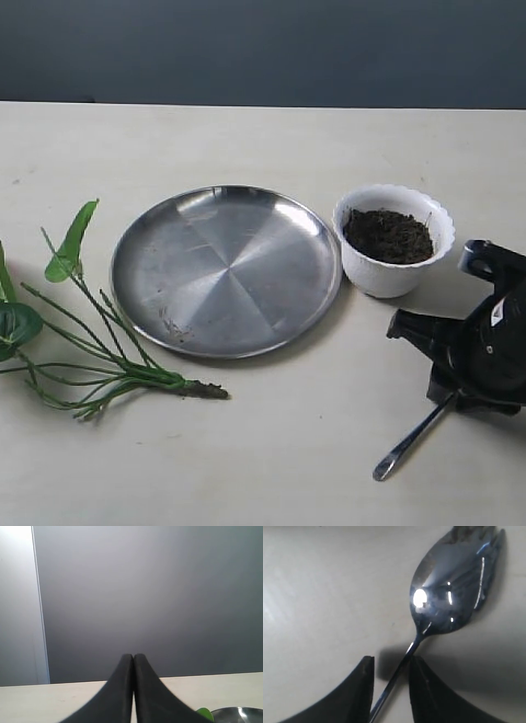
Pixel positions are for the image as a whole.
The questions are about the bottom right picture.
the scalloped bowl at (451, 595) left or right of hand: right
Own-frame vertical fingertip shift toward the scalloped bowl at (451, 595): up
